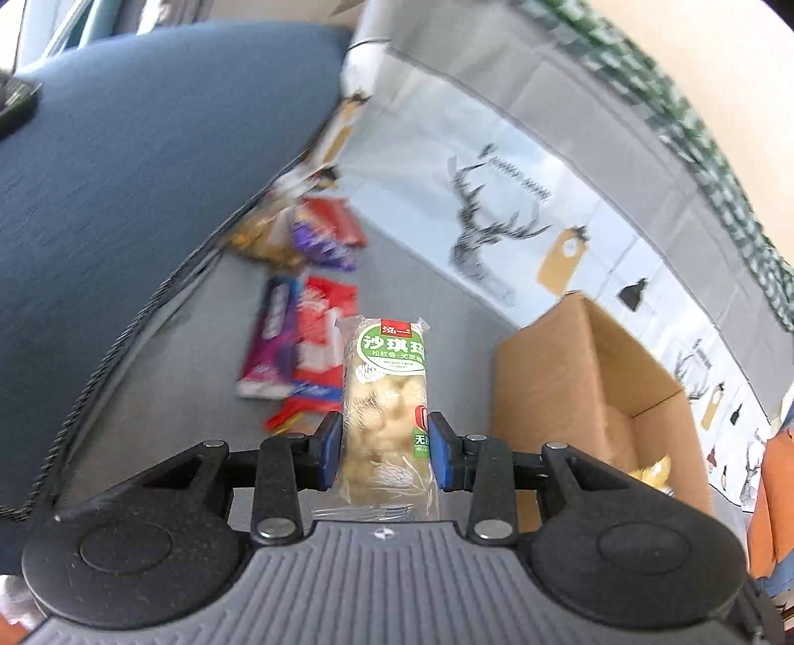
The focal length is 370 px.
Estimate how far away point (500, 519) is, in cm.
6.4
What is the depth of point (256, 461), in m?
0.087
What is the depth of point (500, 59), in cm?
41.9
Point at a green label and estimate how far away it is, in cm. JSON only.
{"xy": [401, 356], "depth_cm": 16.5}
